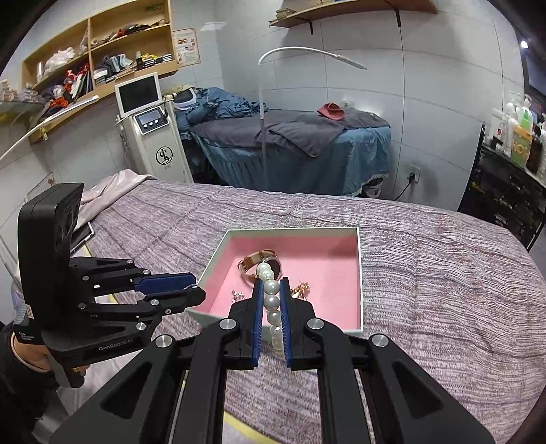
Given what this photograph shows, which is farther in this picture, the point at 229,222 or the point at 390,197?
the point at 390,197

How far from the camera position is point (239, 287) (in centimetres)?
29.3

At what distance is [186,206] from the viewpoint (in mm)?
508

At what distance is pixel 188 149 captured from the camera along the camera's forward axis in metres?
1.77

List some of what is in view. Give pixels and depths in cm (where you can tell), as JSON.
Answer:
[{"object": "box", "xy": [358, 273], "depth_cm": 21.9}, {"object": "pearl bracelet", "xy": [272, 301]}, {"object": "white machine", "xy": [150, 137], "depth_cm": 116.6}]

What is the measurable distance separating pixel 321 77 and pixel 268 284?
159.5 cm

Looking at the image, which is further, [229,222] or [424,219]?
[229,222]

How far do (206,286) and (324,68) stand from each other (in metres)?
1.56

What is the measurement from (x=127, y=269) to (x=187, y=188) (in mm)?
474

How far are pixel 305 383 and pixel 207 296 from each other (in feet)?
0.55

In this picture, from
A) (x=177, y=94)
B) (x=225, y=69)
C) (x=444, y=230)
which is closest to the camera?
(x=444, y=230)

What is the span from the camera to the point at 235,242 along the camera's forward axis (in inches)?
13.14

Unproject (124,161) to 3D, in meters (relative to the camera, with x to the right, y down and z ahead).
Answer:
(-1.345, -0.625, 1.475)

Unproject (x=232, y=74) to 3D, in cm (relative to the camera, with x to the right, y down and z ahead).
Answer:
(-48.5, -187.3, 199.2)

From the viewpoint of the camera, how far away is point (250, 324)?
0.08m

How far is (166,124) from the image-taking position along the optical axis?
1.21 metres

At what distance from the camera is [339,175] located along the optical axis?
2.695 ft

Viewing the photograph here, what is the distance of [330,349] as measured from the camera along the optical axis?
2.54 inches
